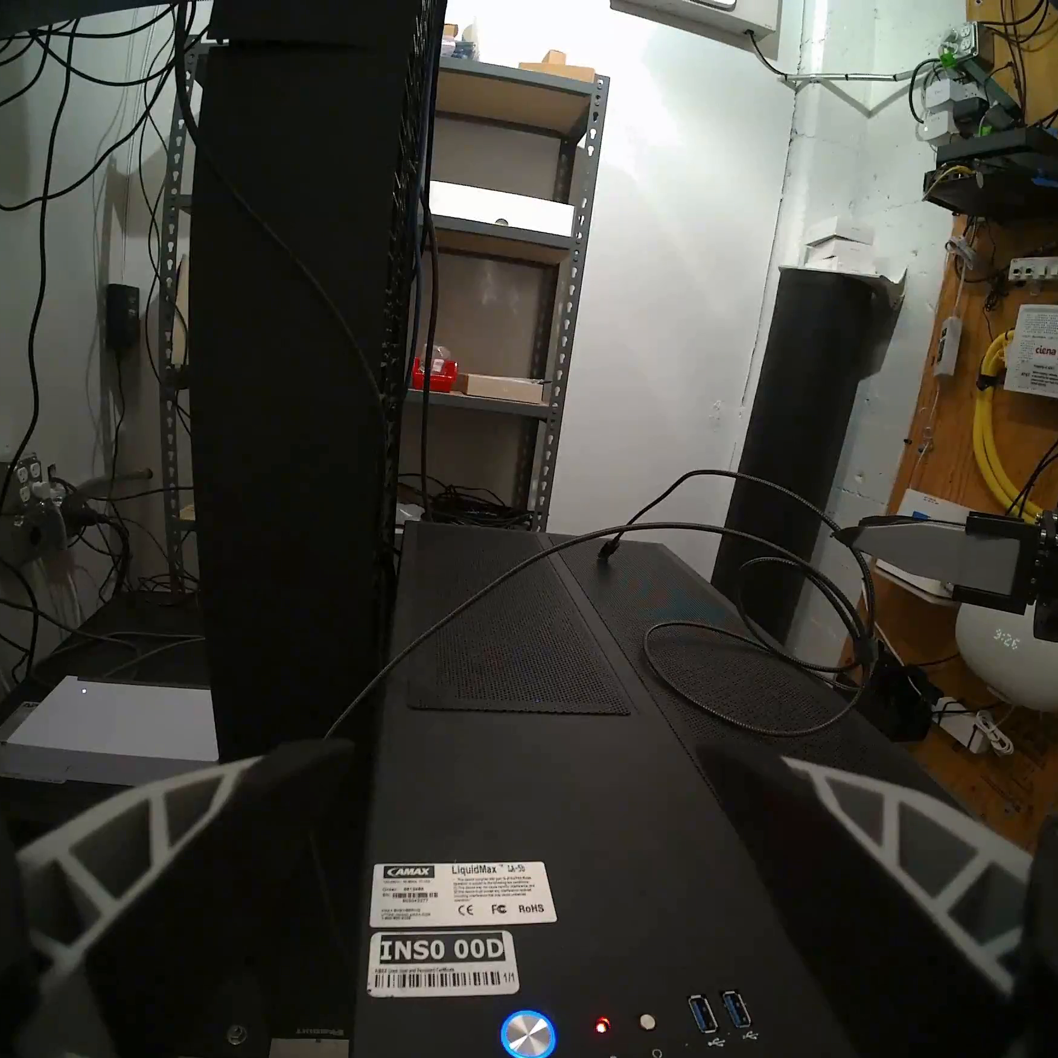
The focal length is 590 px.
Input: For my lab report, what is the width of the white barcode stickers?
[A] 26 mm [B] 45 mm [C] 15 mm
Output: A
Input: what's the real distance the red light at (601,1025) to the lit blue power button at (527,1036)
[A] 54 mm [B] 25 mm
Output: B
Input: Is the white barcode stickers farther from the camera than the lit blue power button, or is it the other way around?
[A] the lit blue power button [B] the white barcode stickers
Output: B
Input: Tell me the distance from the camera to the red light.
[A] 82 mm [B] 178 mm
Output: B
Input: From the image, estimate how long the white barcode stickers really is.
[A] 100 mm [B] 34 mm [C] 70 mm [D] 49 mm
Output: C
